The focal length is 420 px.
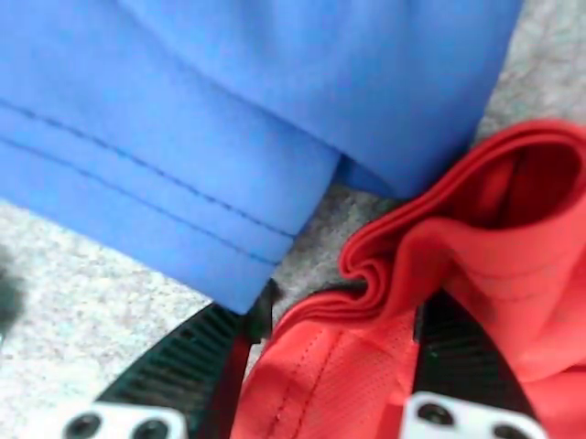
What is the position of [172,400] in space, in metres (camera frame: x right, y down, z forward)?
(-0.021, 0.035, 0.080)

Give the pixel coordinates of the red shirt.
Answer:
[499, 261]

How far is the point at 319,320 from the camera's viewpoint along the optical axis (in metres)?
0.112

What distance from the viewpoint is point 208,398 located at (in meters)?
0.081

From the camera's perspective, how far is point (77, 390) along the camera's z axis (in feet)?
0.448

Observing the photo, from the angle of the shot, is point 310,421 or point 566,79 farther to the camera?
point 310,421

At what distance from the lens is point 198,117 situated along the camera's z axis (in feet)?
0.217

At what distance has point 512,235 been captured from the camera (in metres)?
0.079

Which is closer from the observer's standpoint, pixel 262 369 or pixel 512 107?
pixel 512 107

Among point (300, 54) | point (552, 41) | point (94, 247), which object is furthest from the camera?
point (94, 247)

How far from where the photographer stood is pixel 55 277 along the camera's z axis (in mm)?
112

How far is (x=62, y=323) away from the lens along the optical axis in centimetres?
12.1

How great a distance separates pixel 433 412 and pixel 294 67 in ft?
0.210

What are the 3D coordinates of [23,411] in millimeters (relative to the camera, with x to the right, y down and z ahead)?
(-89, 67, 142)

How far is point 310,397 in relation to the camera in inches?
4.76

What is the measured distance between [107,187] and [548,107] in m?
0.092

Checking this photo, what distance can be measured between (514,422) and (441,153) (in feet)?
0.166

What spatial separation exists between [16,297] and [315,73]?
0.105 meters
